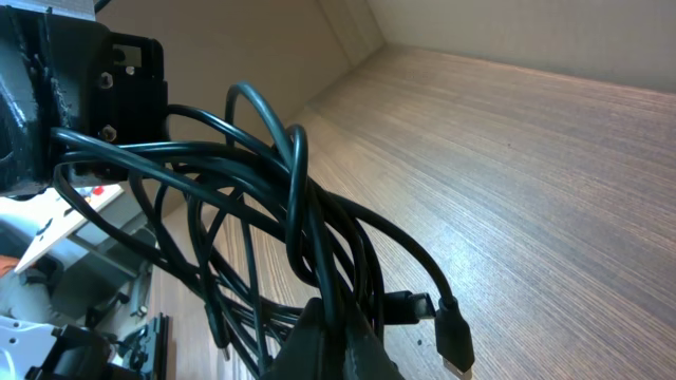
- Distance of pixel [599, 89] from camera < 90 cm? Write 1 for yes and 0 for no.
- 1
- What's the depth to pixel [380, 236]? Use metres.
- 0.469 m
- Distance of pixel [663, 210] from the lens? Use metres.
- 0.310 m
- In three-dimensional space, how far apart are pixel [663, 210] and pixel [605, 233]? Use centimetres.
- 5.0 cm
